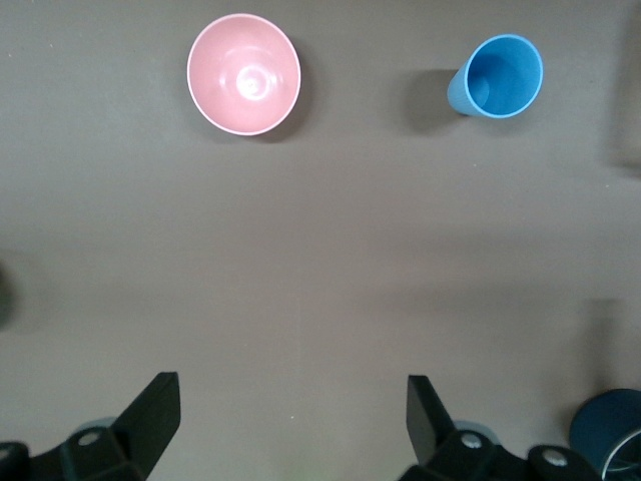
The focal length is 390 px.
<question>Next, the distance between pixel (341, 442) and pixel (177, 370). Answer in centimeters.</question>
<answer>29.0cm</answer>
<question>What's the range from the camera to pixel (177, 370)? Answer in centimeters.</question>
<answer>60.7cm</answer>
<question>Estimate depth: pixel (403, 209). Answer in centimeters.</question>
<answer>54.8cm</answer>
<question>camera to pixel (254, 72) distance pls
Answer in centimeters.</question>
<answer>49.8cm</answer>
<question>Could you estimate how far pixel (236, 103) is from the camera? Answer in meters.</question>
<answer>0.503m</answer>
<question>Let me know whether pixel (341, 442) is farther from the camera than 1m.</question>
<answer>No</answer>
